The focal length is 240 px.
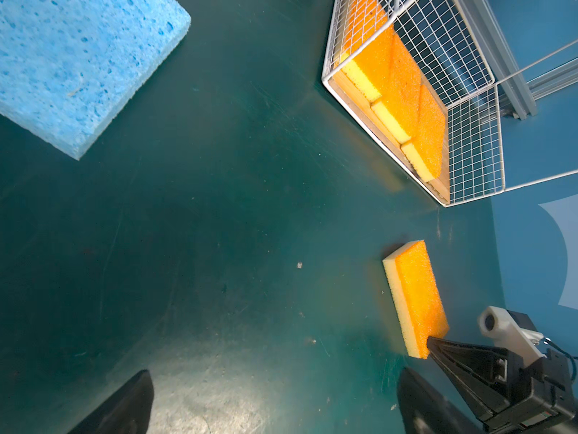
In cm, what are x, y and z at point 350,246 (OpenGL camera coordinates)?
(6.3, -2.9, -25.1)

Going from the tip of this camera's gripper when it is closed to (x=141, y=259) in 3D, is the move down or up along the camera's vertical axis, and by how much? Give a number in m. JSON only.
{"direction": "up", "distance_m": 0.032}

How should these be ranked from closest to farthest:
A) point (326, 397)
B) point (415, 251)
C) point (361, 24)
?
point (326, 397) → point (361, 24) → point (415, 251)

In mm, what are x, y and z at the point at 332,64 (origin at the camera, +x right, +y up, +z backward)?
(44, 147, -261)

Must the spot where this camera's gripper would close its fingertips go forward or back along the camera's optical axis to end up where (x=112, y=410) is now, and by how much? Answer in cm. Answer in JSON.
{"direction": "back", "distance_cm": 2.7}

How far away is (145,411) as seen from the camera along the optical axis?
0.260 feet

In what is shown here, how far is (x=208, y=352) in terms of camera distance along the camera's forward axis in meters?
0.147

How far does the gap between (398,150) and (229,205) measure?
0.814 ft

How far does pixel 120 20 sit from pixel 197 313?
0.168 m

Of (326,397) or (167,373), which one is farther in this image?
(326,397)

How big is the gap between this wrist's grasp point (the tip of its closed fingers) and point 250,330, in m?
0.081

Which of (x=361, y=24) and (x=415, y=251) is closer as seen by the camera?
(x=361, y=24)

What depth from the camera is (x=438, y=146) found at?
351 mm

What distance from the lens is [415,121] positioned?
315mm

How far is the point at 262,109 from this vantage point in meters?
0.207

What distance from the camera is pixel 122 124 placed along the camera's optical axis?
0.141 m

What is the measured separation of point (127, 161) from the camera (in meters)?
0.138

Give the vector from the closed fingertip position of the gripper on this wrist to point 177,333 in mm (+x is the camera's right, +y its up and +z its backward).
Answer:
(-62, -11, -46)

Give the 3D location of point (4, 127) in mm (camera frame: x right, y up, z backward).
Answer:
(-136, 40, -110)

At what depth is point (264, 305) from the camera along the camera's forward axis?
17.8 cm

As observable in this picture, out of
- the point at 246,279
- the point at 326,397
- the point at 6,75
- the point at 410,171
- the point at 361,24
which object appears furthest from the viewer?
the point at 410,171

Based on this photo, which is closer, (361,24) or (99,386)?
(99,386)

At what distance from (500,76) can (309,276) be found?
23.78 inches

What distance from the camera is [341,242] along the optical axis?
24.3cm

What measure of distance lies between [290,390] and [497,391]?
21.4cm

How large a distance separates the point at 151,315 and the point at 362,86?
28.1cm

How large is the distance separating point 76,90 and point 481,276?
615mm
